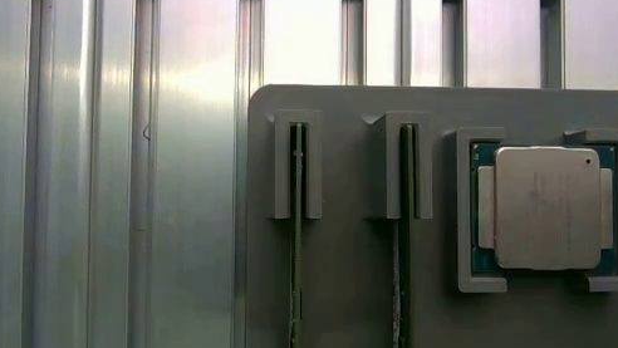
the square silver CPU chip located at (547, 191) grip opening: 4 cm
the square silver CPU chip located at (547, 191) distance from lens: 17 cm
